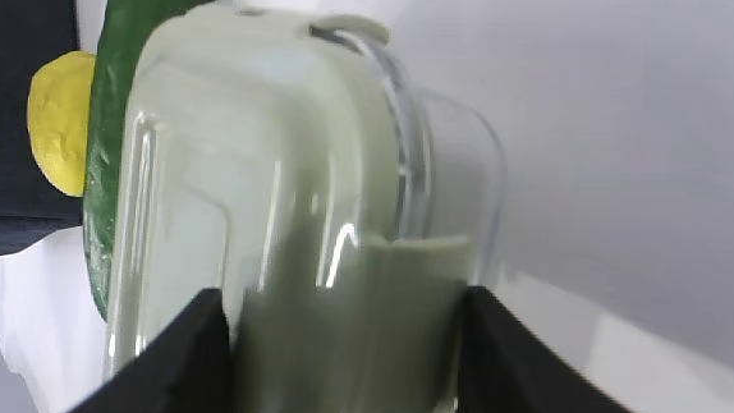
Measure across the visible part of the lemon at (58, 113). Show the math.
True size ≈ 6.2 cm
Endpoints: (52, 185), (64, 55)
Apparent size = √((64 - 52)² + (185 - 55)²) = 131 px
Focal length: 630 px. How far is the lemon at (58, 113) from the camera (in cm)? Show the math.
Depth = focal length · true size / apparent size = 630 · 6.2 / 131 = 29.8 cm
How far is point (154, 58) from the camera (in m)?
0.15
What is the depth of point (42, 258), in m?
0.47
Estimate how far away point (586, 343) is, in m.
0.13
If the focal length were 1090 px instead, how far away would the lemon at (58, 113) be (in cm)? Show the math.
Depth = focal length · true size / apparent size = 1090 · 6.2 / 131 = 51.6 cm
